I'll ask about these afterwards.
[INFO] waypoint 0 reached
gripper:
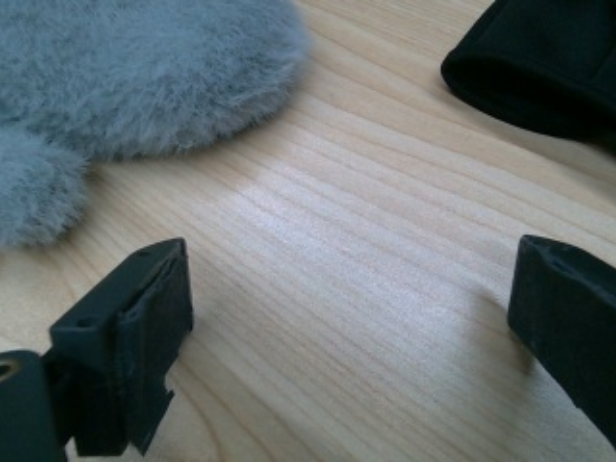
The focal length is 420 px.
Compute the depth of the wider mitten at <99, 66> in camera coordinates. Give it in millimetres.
110 mm.

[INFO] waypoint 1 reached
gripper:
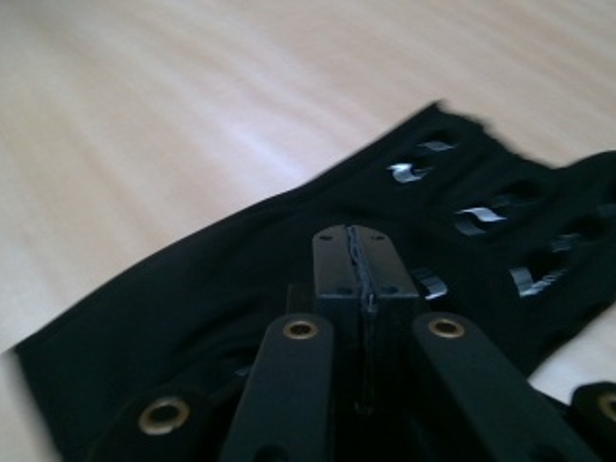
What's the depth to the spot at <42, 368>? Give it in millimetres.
127 mm.

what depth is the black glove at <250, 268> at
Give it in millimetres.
157 mm.

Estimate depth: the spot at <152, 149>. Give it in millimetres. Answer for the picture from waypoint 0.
121 mm.

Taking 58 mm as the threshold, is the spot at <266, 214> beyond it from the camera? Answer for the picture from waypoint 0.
Yep.

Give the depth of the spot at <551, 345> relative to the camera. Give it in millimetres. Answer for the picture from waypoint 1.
140 mm.

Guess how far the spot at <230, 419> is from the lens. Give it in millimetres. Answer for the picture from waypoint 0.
93 mm.

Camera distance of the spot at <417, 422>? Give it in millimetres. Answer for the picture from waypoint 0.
93 mm.

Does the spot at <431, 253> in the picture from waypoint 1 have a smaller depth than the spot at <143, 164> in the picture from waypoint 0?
Nope.

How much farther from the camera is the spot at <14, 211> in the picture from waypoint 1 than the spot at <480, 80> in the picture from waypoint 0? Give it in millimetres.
27 mm.

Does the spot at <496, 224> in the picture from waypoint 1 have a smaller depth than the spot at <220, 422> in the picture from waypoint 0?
Nope.

